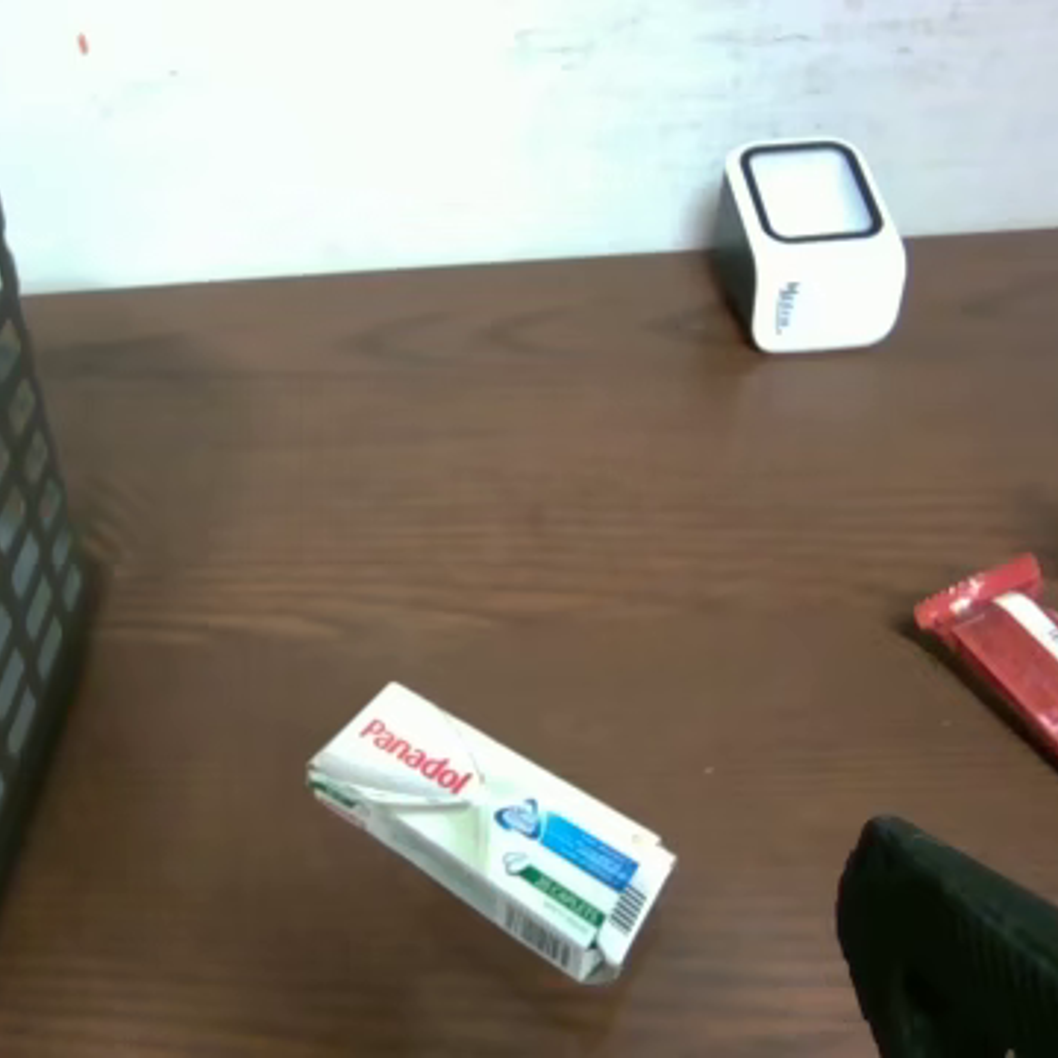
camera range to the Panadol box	32.8 cm
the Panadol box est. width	5.3 cm
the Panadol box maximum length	12.6 cm
